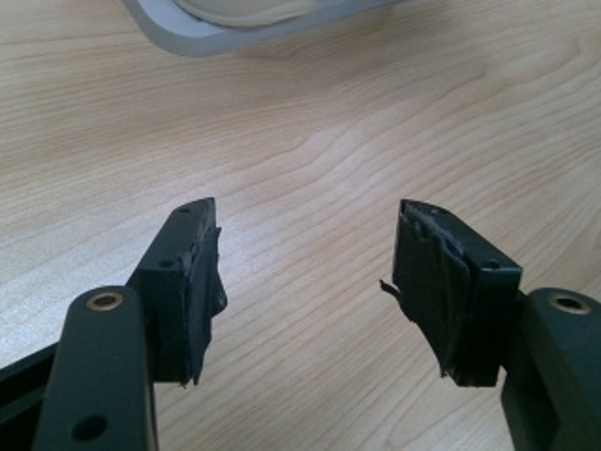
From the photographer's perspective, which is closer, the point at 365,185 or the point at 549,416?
the point at 549,416

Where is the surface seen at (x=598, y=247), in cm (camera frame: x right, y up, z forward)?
(17.5, -1.3, 25.5)

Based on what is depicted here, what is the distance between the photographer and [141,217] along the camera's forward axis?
153mm

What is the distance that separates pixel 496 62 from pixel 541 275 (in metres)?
0.16

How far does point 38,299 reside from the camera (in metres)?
0.13

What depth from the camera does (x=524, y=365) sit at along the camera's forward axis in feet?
0.24

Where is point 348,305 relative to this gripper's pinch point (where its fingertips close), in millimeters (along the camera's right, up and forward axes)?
(19, -27, 61)

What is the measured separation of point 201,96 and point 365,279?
0.369ft

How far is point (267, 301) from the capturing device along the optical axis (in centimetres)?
16.0

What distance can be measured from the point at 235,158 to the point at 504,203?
155 millimetres

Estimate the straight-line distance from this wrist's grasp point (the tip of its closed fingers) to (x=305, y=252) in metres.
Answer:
0.06

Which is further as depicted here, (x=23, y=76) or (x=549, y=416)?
(x=23, y=76)

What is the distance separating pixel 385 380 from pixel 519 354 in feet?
0.32

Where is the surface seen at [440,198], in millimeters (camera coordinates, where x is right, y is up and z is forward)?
(73, 14, 220)

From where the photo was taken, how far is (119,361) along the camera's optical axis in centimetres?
5.5

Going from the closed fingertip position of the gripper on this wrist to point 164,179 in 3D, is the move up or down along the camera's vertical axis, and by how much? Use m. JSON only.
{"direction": "up", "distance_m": 0.025}

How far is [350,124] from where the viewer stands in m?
0.22

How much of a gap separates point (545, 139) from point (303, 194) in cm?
18.9

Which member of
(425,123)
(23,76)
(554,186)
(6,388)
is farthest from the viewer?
(554,186)

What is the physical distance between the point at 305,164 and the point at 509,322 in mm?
131

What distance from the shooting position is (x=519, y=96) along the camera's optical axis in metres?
0.29

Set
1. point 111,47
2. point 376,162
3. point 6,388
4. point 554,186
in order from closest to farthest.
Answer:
point 6,388, point 111,47, point 376,162, point 554,186

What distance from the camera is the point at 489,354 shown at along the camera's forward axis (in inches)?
3.22

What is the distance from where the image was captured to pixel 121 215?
0.493ft

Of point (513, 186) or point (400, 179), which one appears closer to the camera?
point (400, 179)

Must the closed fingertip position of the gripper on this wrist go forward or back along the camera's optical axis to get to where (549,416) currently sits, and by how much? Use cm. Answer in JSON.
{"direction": "back", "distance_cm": 4.5}

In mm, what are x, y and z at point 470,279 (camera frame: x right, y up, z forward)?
(31, -10, 77)
